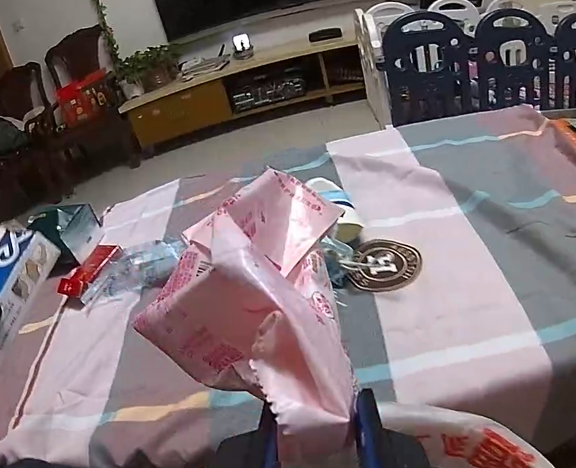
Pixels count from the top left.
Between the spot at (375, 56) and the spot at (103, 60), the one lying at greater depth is the spot at (103, 60).
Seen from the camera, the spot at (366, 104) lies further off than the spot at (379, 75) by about 0.72 m.
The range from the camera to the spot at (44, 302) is 0.55 m.
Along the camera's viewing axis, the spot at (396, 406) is 0.28 m out.
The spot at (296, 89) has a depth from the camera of 2.41 m.
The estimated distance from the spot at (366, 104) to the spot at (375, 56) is 0.81 m.
